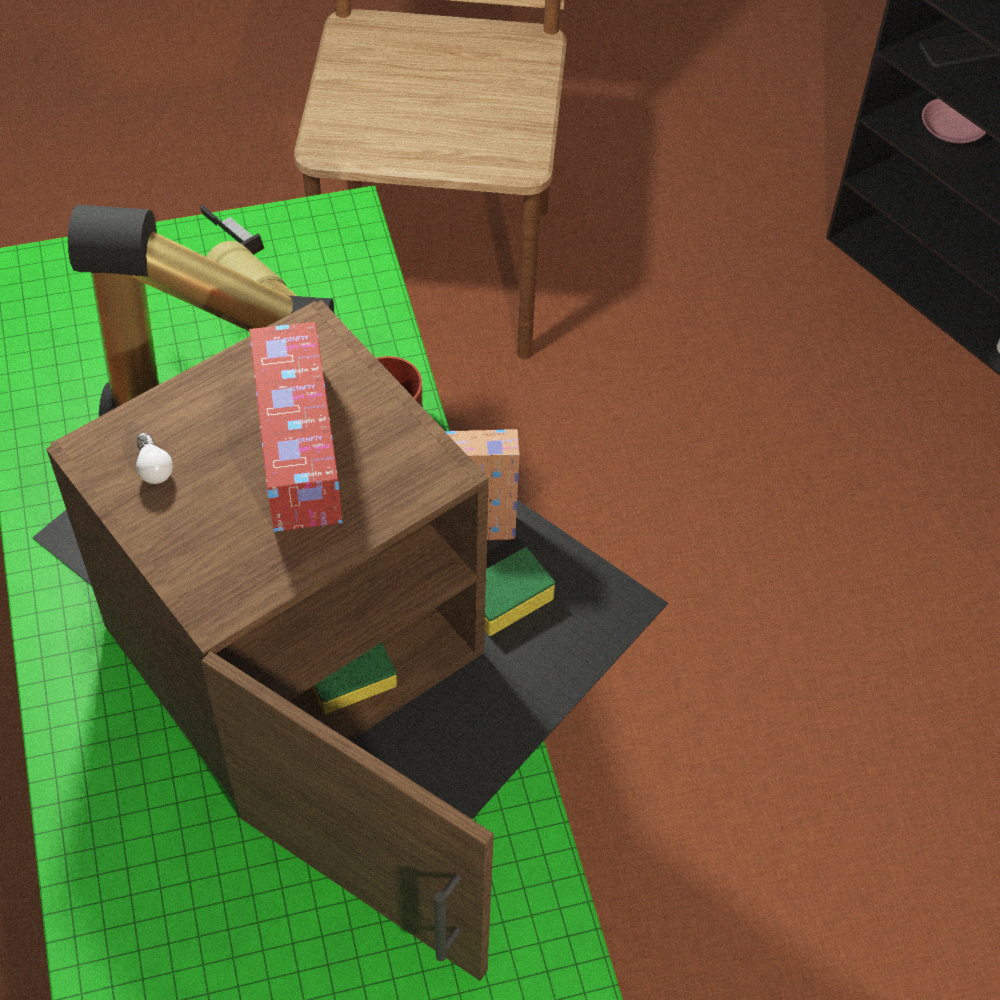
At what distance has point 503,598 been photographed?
2.023 meters

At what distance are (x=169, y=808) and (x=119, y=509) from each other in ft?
1.302

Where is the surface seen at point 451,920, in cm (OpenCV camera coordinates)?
(-4.9, 42.7, 170.3)

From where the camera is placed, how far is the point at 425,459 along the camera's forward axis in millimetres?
1743

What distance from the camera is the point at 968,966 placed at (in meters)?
2.520

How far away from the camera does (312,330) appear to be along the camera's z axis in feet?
5.714

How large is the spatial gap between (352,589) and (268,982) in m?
0.429

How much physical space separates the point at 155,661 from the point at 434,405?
1.886ft

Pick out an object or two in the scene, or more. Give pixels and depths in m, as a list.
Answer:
- sponge (515, 590): 2.030 m

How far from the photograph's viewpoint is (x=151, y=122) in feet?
11.611

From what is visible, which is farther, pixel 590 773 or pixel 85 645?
pixel 590 773

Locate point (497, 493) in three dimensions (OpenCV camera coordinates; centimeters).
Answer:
(-0.3, -0.8, 203.7)

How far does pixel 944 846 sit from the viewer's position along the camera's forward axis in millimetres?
2631

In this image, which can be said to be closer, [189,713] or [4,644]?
[189,713]

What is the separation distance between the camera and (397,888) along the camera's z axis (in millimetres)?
1733

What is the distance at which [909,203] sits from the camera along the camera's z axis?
10.554ft

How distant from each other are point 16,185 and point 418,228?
0.830 m
